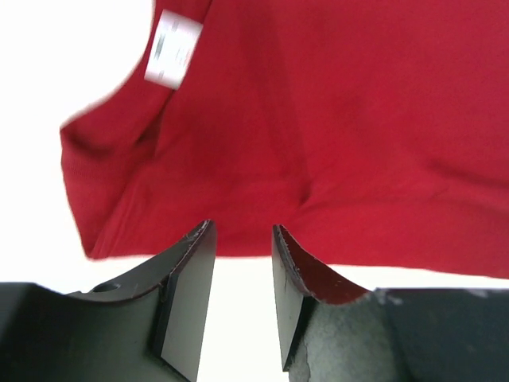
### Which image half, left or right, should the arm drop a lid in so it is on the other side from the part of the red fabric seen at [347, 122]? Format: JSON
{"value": "left"}

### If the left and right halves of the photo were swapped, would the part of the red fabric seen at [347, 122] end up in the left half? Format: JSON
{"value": "yes"}

